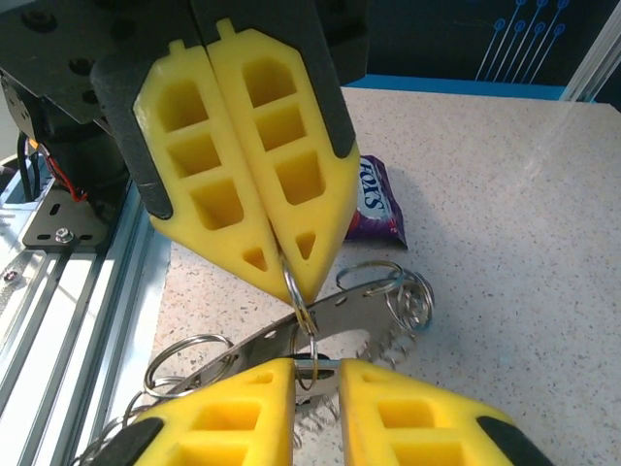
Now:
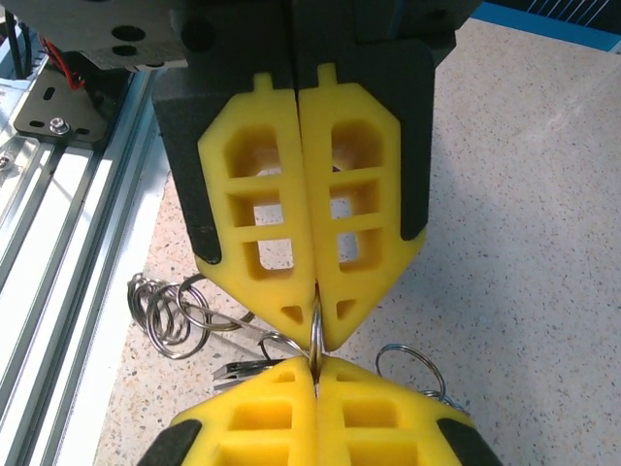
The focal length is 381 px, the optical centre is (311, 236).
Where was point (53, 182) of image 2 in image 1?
[59, 288]
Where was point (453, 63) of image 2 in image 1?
[419, 130]
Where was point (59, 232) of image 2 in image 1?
[65, 334]
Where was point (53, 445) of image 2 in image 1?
out of view
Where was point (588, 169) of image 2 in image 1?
[568, 200]
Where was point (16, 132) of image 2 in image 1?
[25, 247]
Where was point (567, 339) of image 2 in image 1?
[597, 367]
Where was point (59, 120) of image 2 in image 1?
[64, 230]
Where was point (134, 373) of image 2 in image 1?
out of view
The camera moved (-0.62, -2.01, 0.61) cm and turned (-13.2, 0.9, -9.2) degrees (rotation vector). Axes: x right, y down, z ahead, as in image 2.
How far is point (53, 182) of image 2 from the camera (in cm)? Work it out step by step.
In image 1: (59, 288)
Lens distortion: small
Without the rotation = (59, 288) rotated by (13.2, -0.9, 9.2) degrees = (50, 158)
Parallax in y = 158 - 182 = -24 px
Pixels from centre = 158 - 236 = -78 px
Depth = (focal length × move down - pixels from centre × move ahead) / parallax = (381 × (-2.01) - (-78) × 0.61) / (-24) = (-765.81 - (-47.58)) / (-24) = -718.23 / (-24) = 29.9 cm
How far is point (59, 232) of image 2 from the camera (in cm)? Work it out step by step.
In image 1: (65, 334)
Lens distortion: small
Without the rotation = (65, 334) rotated by (13.2, -0.9, 9.2) degrees = (56, 205)
Parallax in y = 205 - 232 = -27 px
Pixels from centre = 205 - 236 = -31 px
Depth = (focal length × move down - pixels from centre × move ahead) / parallax = (381 × (-2.01) - (-31) × 0.61) / (-27) = (-765.81 - (-18.91)) / (-27) = -746.9 / (-27) = 27.7 cm
